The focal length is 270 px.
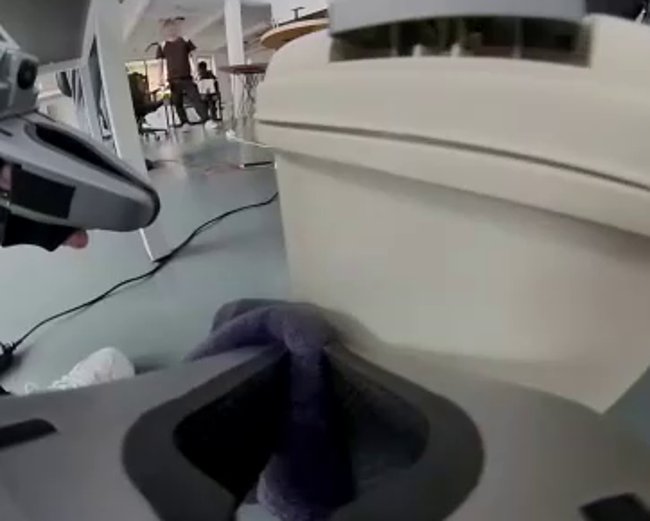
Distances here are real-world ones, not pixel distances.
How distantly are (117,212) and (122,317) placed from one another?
48.9cm

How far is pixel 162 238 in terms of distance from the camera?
2.075 ft

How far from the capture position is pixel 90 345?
40.8 centimetres

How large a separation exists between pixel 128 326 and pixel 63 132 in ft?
1.523

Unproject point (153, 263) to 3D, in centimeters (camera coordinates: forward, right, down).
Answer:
(63.8, -44.9, 2.0)

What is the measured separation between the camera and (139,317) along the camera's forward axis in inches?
18.99

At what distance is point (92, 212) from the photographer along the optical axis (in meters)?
0.110

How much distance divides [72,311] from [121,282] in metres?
0.133

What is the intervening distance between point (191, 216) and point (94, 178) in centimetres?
86.8

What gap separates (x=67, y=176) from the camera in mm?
92

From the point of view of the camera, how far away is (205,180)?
123.5 centimetres

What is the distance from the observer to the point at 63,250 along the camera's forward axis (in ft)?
2.212

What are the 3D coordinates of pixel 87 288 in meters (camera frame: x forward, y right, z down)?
(0.535, -0.579, 0.093)

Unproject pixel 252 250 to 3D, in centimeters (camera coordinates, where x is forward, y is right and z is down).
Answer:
(70.4, -19.3, -2.3)

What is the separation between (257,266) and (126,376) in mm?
370

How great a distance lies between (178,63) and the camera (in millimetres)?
2740

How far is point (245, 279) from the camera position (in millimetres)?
598
